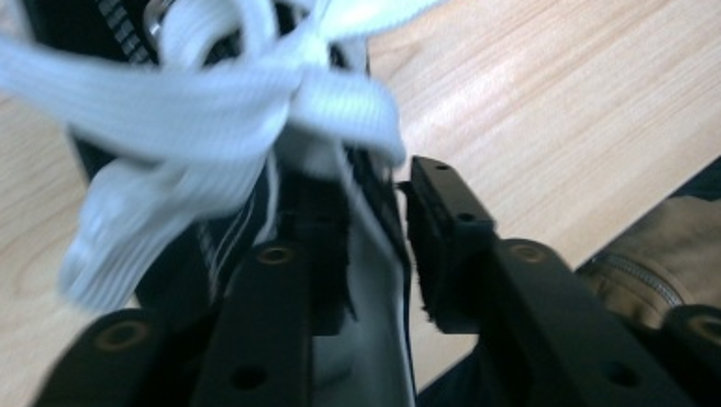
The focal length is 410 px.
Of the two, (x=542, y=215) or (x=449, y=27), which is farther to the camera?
(x=542, y=215)

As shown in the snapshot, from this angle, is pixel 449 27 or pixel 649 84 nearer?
pixel 449 27

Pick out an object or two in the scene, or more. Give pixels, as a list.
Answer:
- white laces [236,133]

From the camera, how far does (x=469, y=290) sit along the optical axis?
0.272 ft

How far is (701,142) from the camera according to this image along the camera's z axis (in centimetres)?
19.9

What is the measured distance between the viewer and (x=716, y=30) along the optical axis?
0.187 m

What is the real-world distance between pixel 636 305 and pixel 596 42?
0.160 m

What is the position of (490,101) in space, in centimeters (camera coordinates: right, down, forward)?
(5.1, -4.0, 15.9)

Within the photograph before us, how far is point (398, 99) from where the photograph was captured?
14.8 cm

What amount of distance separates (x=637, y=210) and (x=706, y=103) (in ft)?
0.195

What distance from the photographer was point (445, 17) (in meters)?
0.146

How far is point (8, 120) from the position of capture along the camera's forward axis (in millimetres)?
113

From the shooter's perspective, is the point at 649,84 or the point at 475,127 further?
the point at 649,84

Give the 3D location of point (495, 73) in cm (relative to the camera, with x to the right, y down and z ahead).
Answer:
(5.2, -5.0, 15.8)

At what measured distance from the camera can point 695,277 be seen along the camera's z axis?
24.4cm

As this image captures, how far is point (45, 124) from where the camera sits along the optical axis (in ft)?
0.379

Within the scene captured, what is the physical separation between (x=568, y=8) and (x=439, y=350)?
0.493 ft

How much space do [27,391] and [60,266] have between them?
4.5cm
